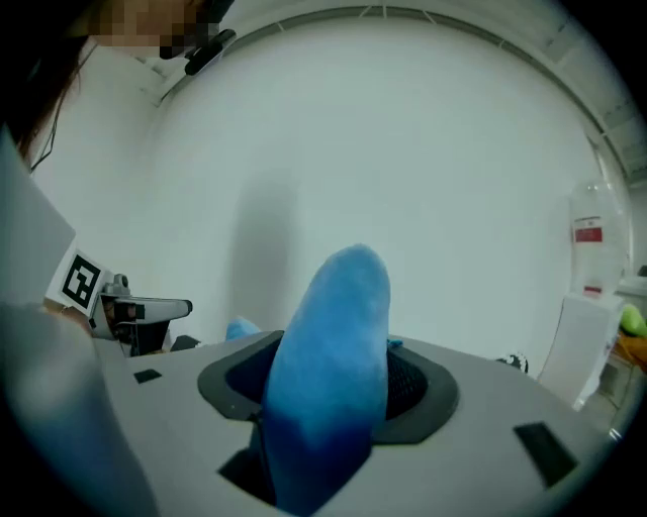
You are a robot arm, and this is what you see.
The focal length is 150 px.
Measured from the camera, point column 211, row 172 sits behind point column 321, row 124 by 104 millimeters.
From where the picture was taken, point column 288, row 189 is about 453 millimeters away.
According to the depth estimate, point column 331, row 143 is 419 millimeters from the camera.
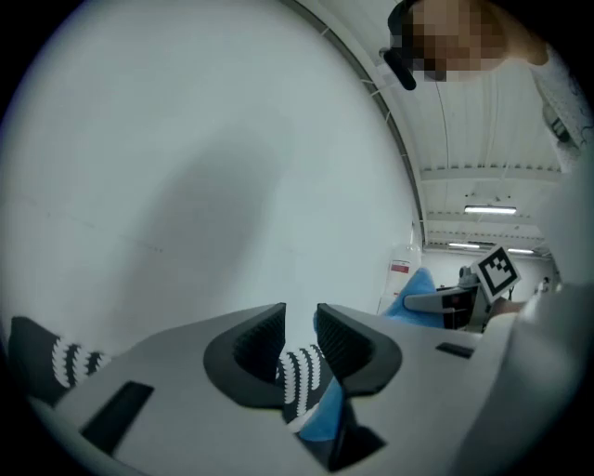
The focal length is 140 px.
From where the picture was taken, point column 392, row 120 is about 1234 millimeters away.
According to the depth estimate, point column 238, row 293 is 343 millimeters from the camera.
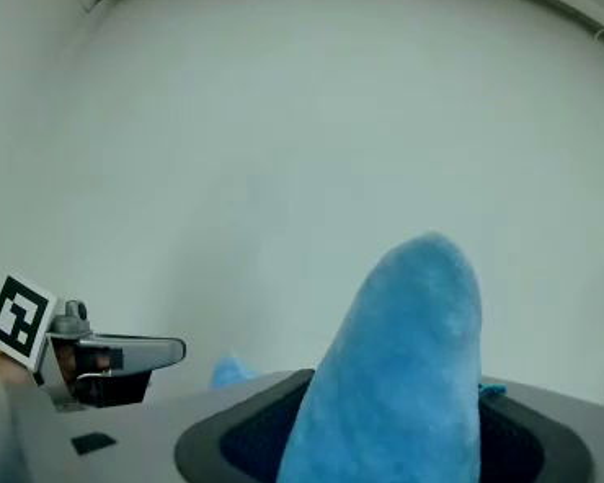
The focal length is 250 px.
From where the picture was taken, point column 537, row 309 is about 493 millimeters away.
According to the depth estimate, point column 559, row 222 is 512 millimeters from the camera.
